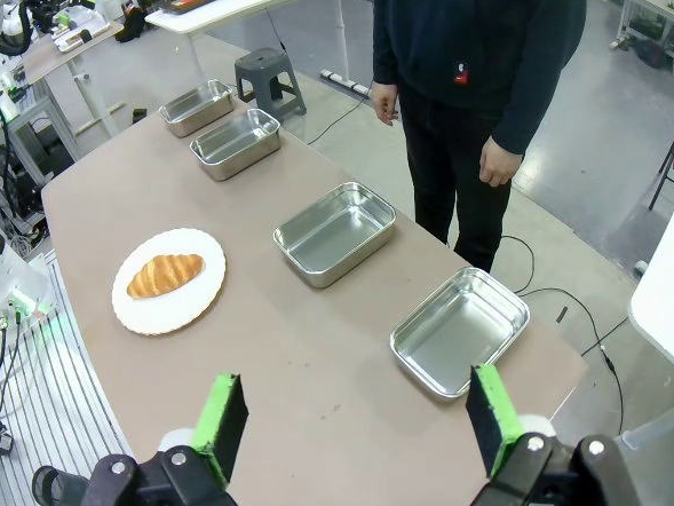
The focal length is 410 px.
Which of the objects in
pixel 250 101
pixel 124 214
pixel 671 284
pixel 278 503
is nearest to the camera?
pixel 278 503

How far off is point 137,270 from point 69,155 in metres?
1.879

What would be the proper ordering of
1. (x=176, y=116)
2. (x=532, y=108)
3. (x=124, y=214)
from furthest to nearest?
(x=176, y=116)
(x=124, y=214)
(x=532, y=108)

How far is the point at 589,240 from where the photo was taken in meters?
1.677

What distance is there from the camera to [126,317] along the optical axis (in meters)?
0.643

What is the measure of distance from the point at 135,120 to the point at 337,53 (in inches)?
63.74

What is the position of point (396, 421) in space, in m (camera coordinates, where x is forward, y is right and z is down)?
(0.512, 0.079, 0.223)

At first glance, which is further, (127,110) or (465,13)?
(127,110)

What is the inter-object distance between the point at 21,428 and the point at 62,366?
7.46 inches

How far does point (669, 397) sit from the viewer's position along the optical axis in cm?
116.4

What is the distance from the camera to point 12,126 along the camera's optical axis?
1.457 m

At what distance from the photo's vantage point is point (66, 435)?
66.9cm

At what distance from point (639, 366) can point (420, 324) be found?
1.315 m

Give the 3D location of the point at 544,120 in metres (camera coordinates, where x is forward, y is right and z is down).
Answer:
(2.263, 1.283, -0.828)

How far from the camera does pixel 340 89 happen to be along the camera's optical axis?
2680 millimetres

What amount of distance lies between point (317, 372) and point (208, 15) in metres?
1.652

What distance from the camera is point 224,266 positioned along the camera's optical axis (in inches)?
27.10

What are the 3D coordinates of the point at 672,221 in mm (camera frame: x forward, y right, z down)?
(655, 694, -71)

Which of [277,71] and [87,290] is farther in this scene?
[277,71]

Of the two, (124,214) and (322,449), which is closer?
(322,449)

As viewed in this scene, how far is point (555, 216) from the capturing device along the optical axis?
5.860 ft

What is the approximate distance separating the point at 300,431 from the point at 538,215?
1684mm

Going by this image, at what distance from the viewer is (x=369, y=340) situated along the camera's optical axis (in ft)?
1.935
